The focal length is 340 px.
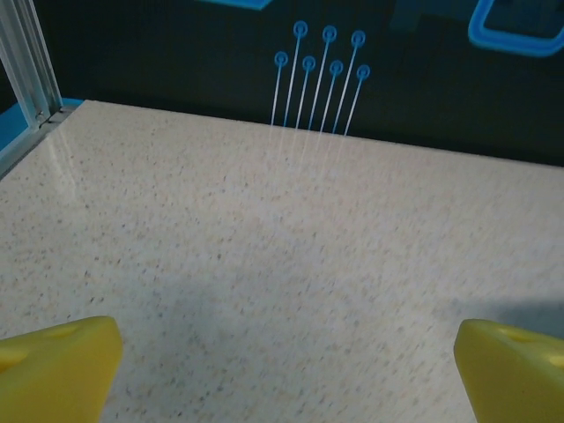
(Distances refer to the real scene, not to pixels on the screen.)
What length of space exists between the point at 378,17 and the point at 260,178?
24.5 cm

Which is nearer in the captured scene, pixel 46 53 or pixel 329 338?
pixel 329 338

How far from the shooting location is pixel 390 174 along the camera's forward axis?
43.5cm

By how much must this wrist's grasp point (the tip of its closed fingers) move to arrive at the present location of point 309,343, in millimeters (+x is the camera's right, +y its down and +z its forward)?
(19, 63, 159)

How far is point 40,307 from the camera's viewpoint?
242mm

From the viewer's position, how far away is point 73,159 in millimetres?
367

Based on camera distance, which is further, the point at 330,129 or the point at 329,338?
the point at 330,129

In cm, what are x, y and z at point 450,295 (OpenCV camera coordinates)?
(15.1, 7.6, 30.5)

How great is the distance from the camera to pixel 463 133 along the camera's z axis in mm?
514

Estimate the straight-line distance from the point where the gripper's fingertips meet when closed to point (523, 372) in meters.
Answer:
0.053

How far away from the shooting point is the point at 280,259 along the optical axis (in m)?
0.307

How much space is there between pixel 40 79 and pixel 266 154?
0.316 metres

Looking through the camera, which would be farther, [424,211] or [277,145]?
[277,145]

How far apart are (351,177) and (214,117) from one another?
0.207 m

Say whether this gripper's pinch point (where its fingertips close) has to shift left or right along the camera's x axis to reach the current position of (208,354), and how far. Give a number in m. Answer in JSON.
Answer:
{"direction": "left", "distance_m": 0.052}

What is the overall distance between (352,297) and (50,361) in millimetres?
249

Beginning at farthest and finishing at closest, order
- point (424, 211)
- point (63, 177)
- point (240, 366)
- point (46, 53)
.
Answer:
point (46, 53), point (424, 211), point (63, 177), point (240, 366)

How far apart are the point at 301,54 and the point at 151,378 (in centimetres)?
39.7

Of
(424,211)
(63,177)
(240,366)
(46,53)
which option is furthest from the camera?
(46,53)

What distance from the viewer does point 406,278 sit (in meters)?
0.312

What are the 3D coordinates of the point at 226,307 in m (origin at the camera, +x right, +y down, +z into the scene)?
(-0.042, 0.074, 0.265)

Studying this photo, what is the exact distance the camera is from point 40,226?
0.968 feet

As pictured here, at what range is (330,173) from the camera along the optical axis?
1.374 feet

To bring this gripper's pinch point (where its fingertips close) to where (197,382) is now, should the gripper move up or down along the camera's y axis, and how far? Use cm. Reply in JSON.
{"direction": "down", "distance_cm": 7.7}

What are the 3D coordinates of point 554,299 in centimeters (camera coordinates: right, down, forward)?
(25.7, 8.3, 32.0)

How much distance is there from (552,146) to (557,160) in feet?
0.109

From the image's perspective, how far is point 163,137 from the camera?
424 millimetres
